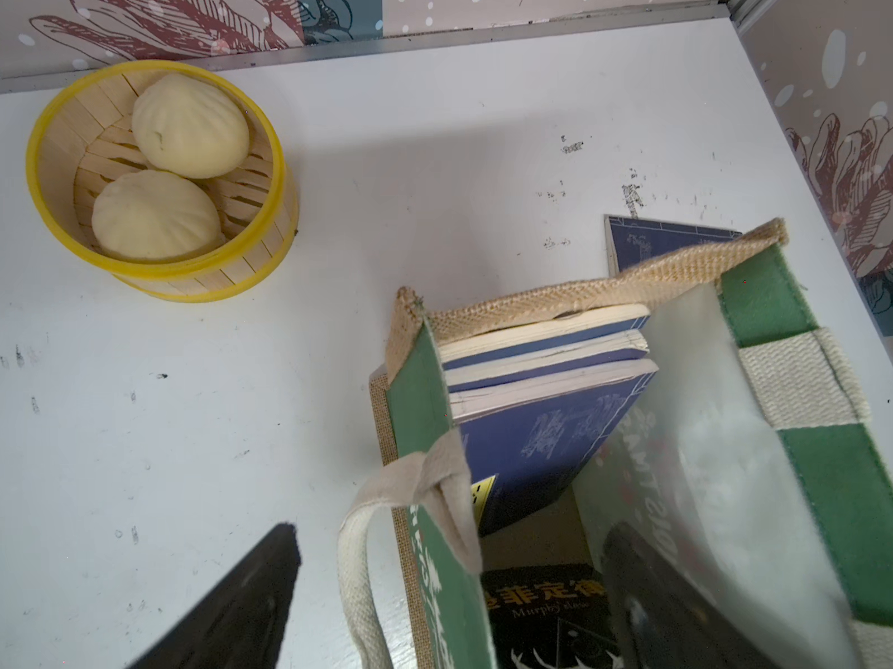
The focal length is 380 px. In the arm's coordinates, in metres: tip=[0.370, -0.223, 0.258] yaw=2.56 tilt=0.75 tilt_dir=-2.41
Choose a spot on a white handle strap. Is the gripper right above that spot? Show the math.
White handle strap: at (427, 479)
Spot straight below the gripper: (437, 526)
Error right in the picture ≈ -0.003 m
Error up in the picture ≈ 0.012 m
Picture right, in the arm's axes = (cos(yaw), sin(yaw)) = (cos(2.56), sin(2.56)) = (-0.836, 0.549)
Picture up, in the arm's axes = (-sin(yaw), cos(yaw)) = (-0.549, -0.836)
Move = error right × picture right + error up × picture up = -0.003 × (-0.836, 0.549) + 0.012 × (-0.549, -0.836) = (-0.004, -0.012) m
Goal = tip + move = (0.370, -0.223) + (-0.004, -0.012) = (0.366, -0.235) m
Length of the move = √((-0.004)² + (-0.012)²) = 0.013 m
Lined up (within 0.02 m)? 0.013 < 0.02, so yes
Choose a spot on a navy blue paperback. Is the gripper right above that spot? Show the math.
Navy blue paperback: at (531, 444)
Spot straight below the gripper: (437, 526)
Error right in the picture ≈ 0.082 m
Error up in the picture ≈ 0.018 m
Picture right, in the arm's axes = (cos(yaw), sin(yaw)) = (cos(2.56), sin(2.56)) = (-0.836, 0.549)
Picture up, in the arm's axes = (-sin(yaw), cos(yaw)) = (-0.549, -0.836)
Move = error right × picture right + error up × picture up = 0.082 × (-0.836, 0.549) + 0.018 × (-0.549, -0.836) = (-0.078, 0.030) m
Goal = tip + move = (0.370, -0.223) + (-0.078, 0.030) = (0.292, -0.193) m
Length of the move = √((-0.078)² + 0.030²) = 0.084 m
Lined up (within 0.02 m)? 0.084 ≥ 0.02, so no
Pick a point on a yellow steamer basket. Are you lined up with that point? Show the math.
Yellow steamer basket: at (81, 147)
Spot straight below the gripper: (437, 526)
Error right in the picture ≈ -0.244 m
Error up in the picture ≈ 0.225 m
Picture right, in the arm's axes = (cos(yaw), sin(yaw)) = (cos(2.56), sin(2.56)) = (-0.836, 0.549)
Picture up, in the arm's axes = (-sin(yaw), cos(yaw)) = (-0.549, -0.836)
Move = error right × picture right + error up × picture up = -0.244 × (-0.836, 0.549) + 0.225 × (-0.549, -0.836) = (0.080, -0.322) m
Goal = tip + move = (0.370, -0.223) + (0.080, -0.322) = (0.450, -0.545) m
Length of the move = √(0.080² + (-0.322)²) = 0.332 m
Lined up (within 0.02 m)? 0.332 ≥ 0.02, so no
